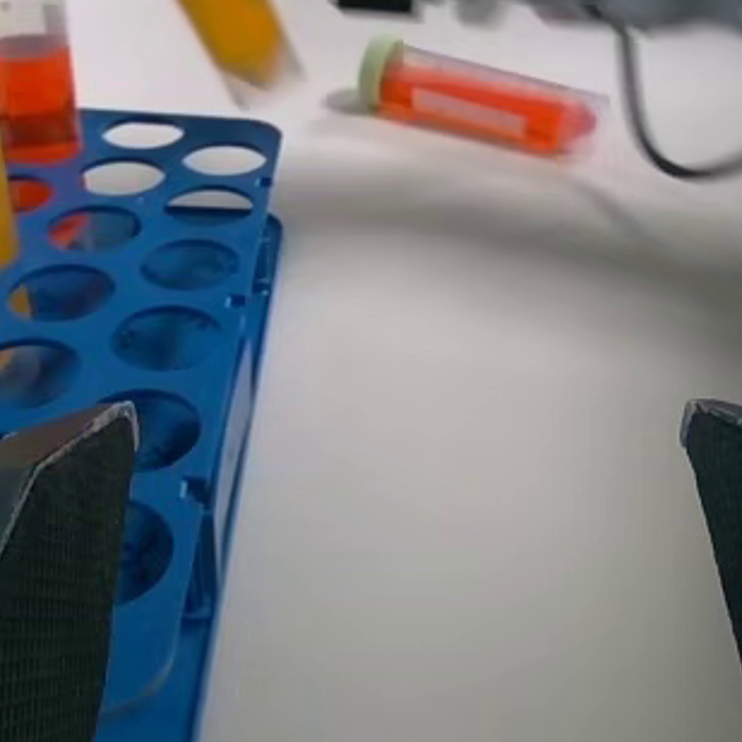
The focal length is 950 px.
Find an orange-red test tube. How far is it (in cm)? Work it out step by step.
Position in the image: (481, 102)
Opposite edges: (361, 71), (590, 134)
Apparent size = √((590 − 361)² + (134 − 71)²) = 238 px
Actual size ≈ 11.0 cm
Depth = focal length × actual size / apparent size = 950 × 11.0 / 238 = 43.9 cm
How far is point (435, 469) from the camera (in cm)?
26.9
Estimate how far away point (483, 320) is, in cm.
32.7
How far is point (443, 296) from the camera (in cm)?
33.9
